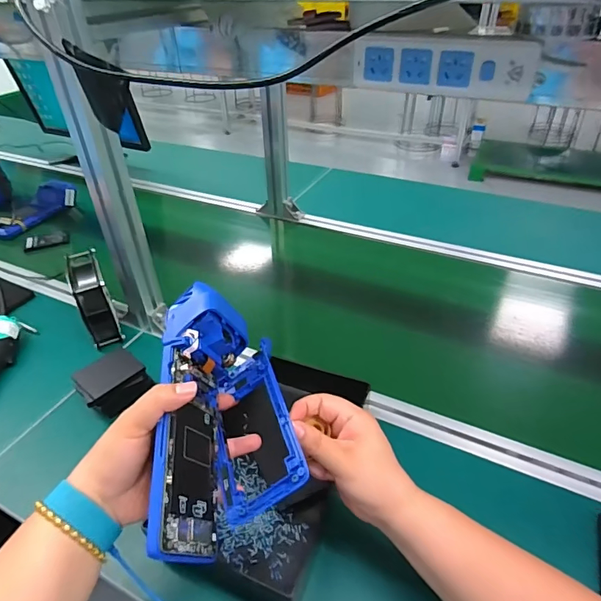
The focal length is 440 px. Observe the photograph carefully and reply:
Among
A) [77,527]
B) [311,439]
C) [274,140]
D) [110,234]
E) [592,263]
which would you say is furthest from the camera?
[592,263]

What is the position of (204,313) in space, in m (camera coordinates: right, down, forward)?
(-0.087, 0.012, 0.398)

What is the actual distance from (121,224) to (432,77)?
434 millimetres

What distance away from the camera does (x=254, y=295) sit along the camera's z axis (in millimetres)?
1197

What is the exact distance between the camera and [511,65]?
1.442 feet

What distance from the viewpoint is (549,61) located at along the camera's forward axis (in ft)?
1.458

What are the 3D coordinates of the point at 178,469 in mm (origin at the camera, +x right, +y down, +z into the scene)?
(-94, 130, 340)

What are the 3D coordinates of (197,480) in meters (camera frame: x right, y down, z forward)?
(-0.085, 0.148, 0.361)

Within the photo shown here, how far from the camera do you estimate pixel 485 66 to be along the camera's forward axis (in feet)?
1.478

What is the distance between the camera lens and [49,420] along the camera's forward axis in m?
0.590

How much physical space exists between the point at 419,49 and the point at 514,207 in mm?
808

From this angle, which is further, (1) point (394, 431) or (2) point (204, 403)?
(1) point (394, 431)

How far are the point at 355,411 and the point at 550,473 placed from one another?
0.956ft

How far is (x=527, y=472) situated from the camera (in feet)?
1.705

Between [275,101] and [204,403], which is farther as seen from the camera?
[275,101]

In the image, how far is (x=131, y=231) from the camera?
0.620m

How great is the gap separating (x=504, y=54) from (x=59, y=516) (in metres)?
0.560

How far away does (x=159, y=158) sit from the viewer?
137.3 cm

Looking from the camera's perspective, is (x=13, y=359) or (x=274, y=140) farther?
(x=274, y=140)

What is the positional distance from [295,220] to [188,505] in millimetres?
768

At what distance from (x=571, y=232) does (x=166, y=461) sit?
109.7 centimetres

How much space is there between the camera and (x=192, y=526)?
0.332 m

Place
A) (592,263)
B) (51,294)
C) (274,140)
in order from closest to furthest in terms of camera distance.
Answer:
(51,294) < (274,140) < (592,263)
